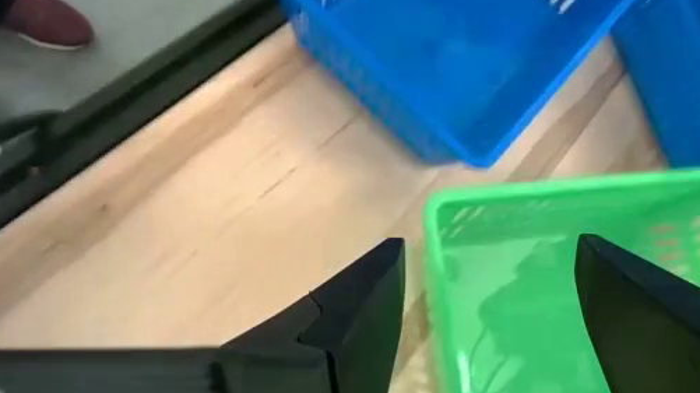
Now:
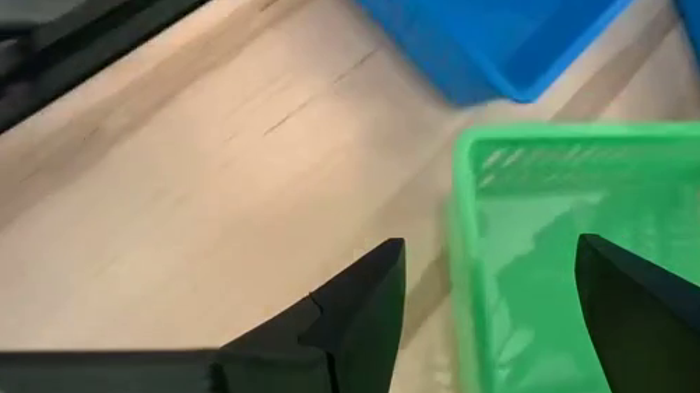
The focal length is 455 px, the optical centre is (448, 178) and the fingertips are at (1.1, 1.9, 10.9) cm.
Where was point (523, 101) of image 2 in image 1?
[483, 165]
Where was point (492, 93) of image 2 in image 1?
[457, 157]
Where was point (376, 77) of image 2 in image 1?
[356, 141]
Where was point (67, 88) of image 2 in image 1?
[83, 167]
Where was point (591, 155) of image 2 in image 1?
[546, 206]
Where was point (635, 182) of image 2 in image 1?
[588, 224]
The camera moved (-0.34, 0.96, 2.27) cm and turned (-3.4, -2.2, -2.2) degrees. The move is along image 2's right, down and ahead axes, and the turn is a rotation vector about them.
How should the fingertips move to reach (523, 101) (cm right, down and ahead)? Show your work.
Same point in image 1: (483, 165)
Lens distortion: small
Corrected for the turn = (483, 165) rotated by (3.4, 2.2, 2.2) degrees = (502, 140)
Parallax in y = 140 − 101 = 39 px
Pixels from centre = 140 − 178 = -38 px
Depth = (focal length × move down − pixels from centre × move ahead) ÷ parallax = (455 × 0.96 − (-38) × 2.27) ÷ 39 = (436.8 − (-86.26)) ÷ 39 = 523.06 ÷ 39 = 13.4 cm
Right of the camera = (x − centre x) × depth ÷ focal length = (523 − 448) × 13.4 ÷ 455 = 2.2 cm
Down from the camera = (y − centre y) × depth ÷ focal length = (101 − 178) × 13.4 ÷ 455 = -2.3 cm
From the fingertips = (right, down, depth) − fingertips = (2.2, -2.3, 13.4) − (1.1, 1.9, 10.9) = (1.1, -4.2, 2.5) cm
Is that point where the fingertips would close? no
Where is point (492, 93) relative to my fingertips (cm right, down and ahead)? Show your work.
Same point in image 1: (457, 157)
Lens distortion: small
Corrected for the turn = (457, 157) rotated by (3.4, 2.2, 2.2) degrees = (476, 130)
Parallax in y = 130 − 93 = 37 px
Pixels from centre = 130 − 178 = -48 px
Depth = (focal length × move down − pixels from centre × move ahead) ÷ parallax = (455 × 0.96 − (-48) × 2.27) ÷ 37 = (436.8 − (-108.96)) ÷ 37 = 545.76 ÷ 37 = 14.8 cm
Right of the camera = (x − centre x) × depth ÷ focal length = (492 − 448) × 14.8 ÷ 455 = 1.4 cm
Down from the camera = (y − centre y) × depth ÷ focal length = (93 − 178) × 14.8 ÷ 455 = -2.8 cm
From the fingertips = (right, down, depth) − fingertips = (1.4, -2.8, 14.8) − (1.1, 1.9, 10.9) = (0.3, -4.7, 3.9) cm
Is that point where the fingertips would close? no
